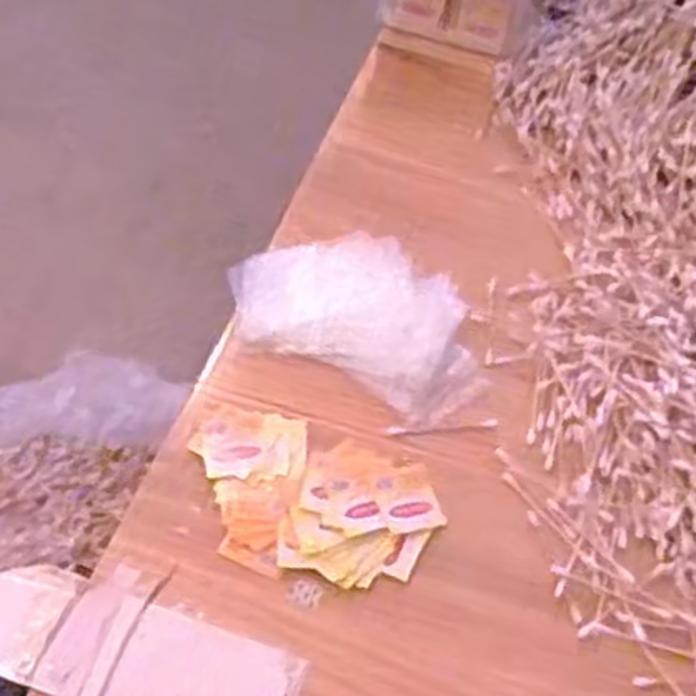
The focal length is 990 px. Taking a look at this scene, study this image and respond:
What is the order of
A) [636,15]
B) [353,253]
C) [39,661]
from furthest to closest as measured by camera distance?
[636,15]
[353,253]
[39,661]

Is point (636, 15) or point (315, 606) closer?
point (315, 606)

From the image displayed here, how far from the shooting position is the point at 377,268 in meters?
0.66

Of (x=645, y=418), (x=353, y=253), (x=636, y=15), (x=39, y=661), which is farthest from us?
(x=636, y=15)

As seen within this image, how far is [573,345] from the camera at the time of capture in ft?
2.09

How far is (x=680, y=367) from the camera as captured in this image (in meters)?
0.61

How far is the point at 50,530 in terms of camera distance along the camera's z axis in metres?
1.01

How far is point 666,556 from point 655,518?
0.077 ft

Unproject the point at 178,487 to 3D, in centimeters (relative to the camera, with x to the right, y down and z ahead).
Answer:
(-10.0, 8.2, 58.1)

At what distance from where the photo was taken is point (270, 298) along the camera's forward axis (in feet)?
2.11

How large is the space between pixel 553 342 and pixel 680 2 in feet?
1.06

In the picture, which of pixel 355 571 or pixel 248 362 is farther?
pixel 248 362

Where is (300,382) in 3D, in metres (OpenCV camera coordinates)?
(-0.030, 0.022, 0.625)

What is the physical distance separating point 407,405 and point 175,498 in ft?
0.50

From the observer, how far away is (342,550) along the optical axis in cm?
55.3

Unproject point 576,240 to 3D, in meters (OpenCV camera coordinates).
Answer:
(0.164, -0.077, 0.710)

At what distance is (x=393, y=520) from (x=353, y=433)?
68mm

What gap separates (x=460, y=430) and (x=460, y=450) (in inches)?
0.53

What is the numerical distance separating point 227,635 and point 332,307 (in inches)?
8.71

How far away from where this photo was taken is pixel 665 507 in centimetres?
57.6

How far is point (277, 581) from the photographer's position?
0.55m

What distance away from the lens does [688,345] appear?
2.041 ft

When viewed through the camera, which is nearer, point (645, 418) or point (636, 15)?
point (645, 418)
